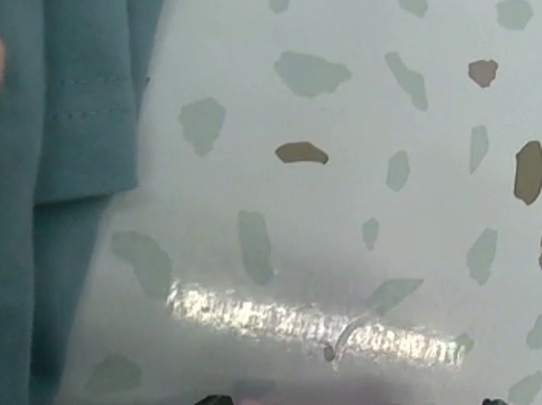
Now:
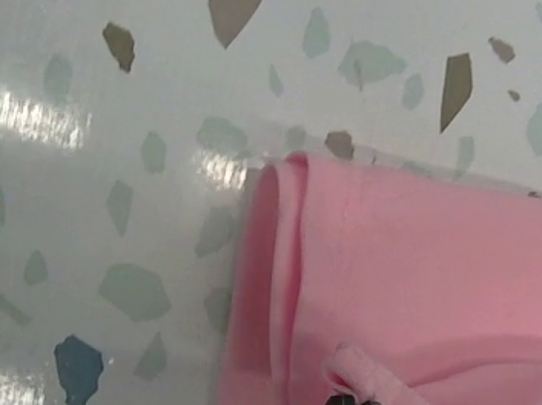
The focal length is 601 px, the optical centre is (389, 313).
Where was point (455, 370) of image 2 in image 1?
out of view
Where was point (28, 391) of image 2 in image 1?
out of view
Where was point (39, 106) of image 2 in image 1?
out of view
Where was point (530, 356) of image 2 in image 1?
out of view
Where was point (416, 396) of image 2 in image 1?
out of view
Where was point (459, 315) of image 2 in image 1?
out of view
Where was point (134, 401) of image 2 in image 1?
out of view
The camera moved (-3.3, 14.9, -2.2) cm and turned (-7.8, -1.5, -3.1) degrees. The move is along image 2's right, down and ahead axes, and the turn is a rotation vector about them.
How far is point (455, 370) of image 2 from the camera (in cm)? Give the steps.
Match in image 1: out of view, so can't triangulate
Depth ≈ 21.8 cm
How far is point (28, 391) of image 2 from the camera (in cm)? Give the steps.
Match in image 1: out of view, so can't triangulate
Depth ≈ 16.7 cm
